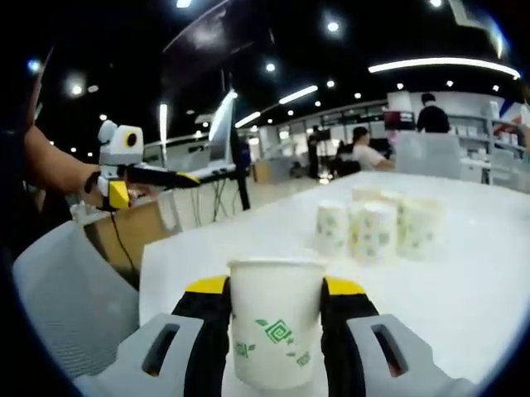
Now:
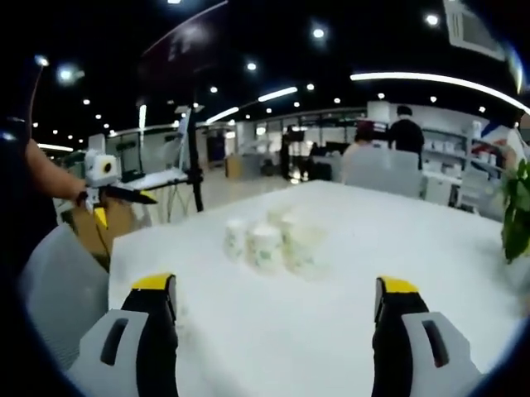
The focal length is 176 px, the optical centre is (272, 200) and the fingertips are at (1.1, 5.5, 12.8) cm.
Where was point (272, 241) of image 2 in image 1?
[391, 218]
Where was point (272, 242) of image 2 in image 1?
[392, 219]
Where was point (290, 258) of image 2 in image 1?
[403, 239]
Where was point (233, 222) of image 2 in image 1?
[326, 202]
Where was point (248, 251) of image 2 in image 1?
[351, 239]
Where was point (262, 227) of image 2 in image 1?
[369, 204]
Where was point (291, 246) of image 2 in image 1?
[406, 223]
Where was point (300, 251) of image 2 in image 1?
[421, 227]
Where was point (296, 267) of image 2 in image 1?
[412, 249]
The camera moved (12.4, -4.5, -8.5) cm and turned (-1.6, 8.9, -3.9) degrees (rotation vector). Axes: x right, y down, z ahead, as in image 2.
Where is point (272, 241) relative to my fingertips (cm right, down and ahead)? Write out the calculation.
Same point in image 1: (391, 218)
Lens distortion: too large to triangulate
Depth by eye: about 29.7 cm
Right of the camera: about -0.2 cm
Down from the camera: about 7.1 cm
Offset = (right, down, depth) - fingertips = (-0.2, 7.1, 29.7) - (1.1, 5.5, 12.8) = (-1.3, 1.6, 16.9) cm
Between the fingers? no
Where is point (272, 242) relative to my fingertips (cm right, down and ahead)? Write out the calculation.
Same point in image 1: (392, 219)
Lens distortion: too large to triangulate
Depth by eye: about 29.8 cm
Right of the camera: about 0.0 cm
Down from the camera: about 7.3 cm
Offset = (right, down, depth) - fingertips = (0.0, 7.3, 29.8) - (1.1, 5.5, 12.8) = (-1.1, 1.8, 17.0) cm
Between the fingers? no
